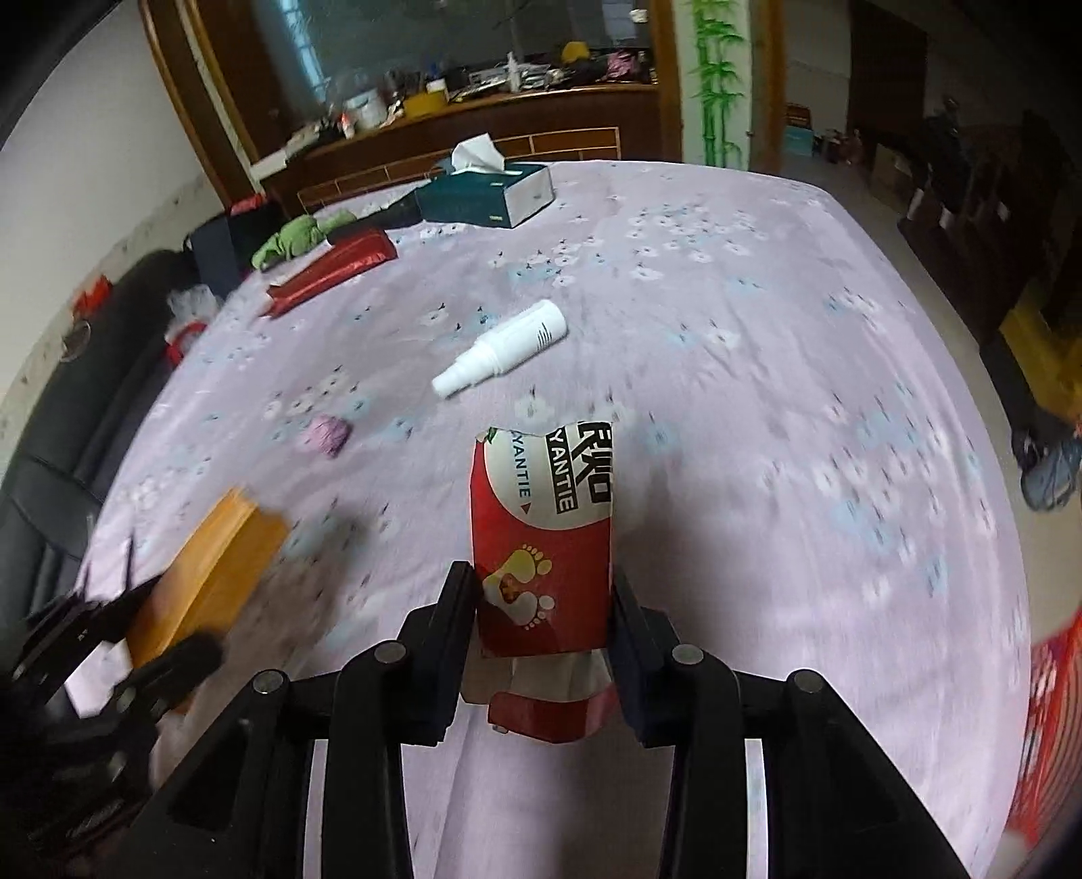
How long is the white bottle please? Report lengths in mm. 100 millimetres
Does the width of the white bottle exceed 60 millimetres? no
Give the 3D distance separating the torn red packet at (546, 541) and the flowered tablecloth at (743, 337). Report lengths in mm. 241 millimetres
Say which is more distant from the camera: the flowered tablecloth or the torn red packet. the flowered tablecloth
